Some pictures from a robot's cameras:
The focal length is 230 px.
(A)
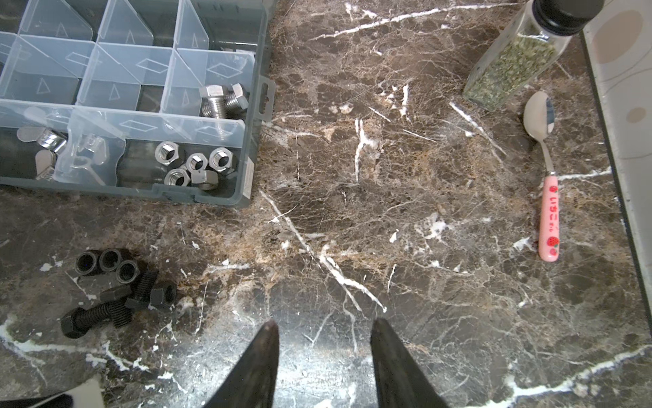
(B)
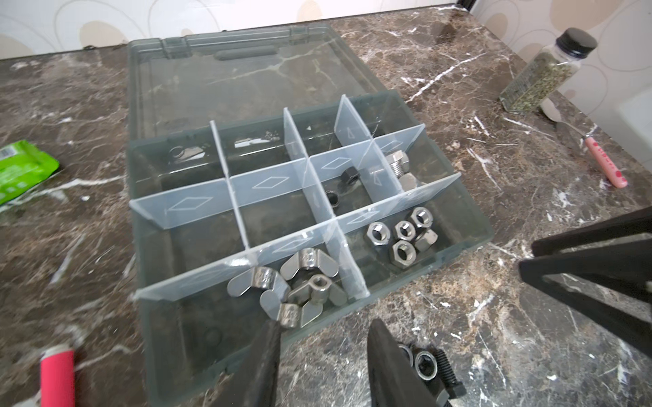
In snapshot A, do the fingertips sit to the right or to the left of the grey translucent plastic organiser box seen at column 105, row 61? right
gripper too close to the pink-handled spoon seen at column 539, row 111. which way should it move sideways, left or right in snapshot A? left
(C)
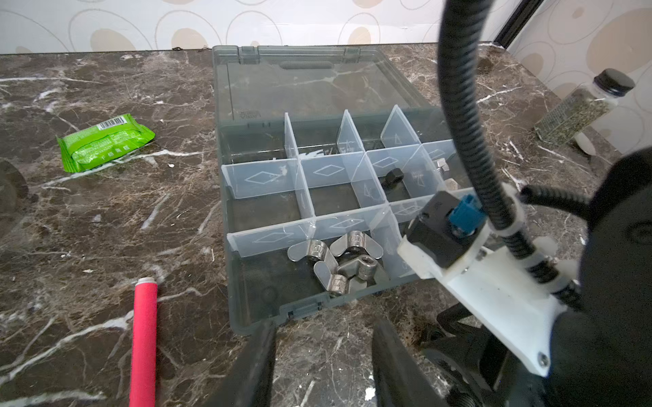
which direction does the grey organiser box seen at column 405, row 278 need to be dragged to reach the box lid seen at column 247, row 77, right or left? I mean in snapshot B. left
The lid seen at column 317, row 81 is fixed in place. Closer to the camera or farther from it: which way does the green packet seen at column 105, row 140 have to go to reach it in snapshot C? farther
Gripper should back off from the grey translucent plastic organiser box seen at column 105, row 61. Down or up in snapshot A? down
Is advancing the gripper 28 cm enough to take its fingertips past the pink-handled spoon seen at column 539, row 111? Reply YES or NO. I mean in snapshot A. YES.
